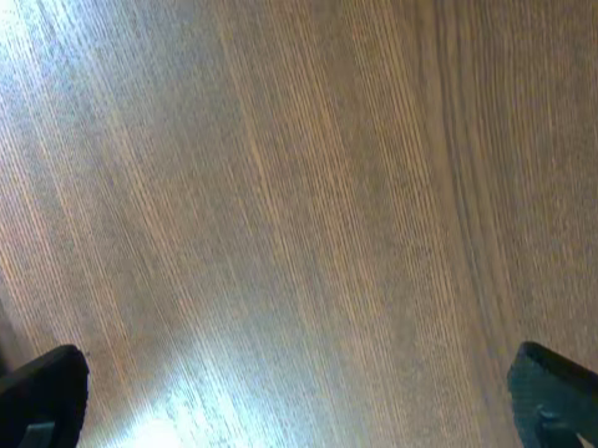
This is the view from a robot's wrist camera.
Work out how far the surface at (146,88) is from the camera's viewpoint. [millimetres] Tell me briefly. The surface at (146,88) sits about 238 millimeters away.
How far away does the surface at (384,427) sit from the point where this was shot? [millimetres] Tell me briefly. The depth is 270 millimeters.
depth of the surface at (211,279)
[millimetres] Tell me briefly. That's 259 millimeters.
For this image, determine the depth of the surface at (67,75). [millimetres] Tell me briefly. About 241 millimeters.
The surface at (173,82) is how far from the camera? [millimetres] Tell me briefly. Maybe 236 millimeters.
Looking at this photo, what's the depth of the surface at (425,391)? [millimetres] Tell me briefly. Roughly 261 millimeters from the viewpoint.
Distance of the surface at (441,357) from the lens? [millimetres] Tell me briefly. It's roughly 256 millimeters from the lens.
